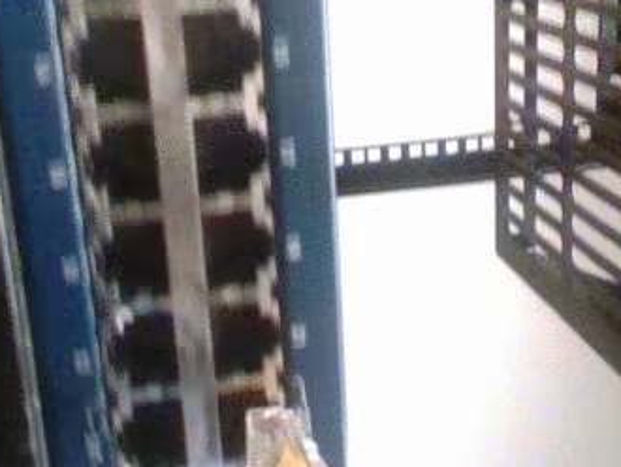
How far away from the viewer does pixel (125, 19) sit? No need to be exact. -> 152 millimeters.
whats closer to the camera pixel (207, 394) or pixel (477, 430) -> Pixel (207, 394).
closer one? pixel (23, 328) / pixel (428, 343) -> Pixel (23, 328).
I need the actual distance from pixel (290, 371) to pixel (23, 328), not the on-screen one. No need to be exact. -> 40 millimeters.
